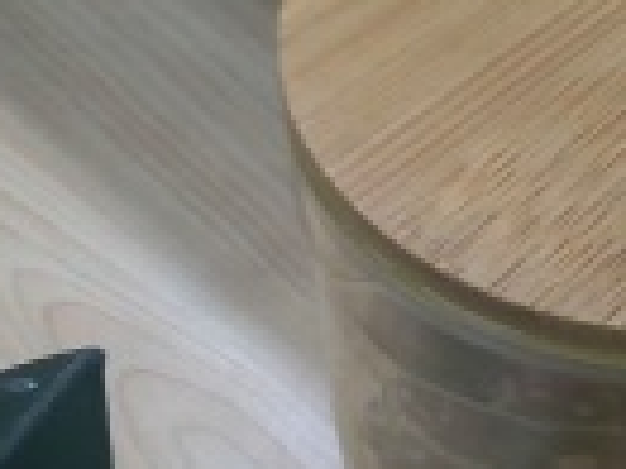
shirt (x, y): Not found
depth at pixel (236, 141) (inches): 11.9
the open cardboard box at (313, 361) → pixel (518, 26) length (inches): Open cardboard box not found
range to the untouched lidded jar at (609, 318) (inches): 3.0
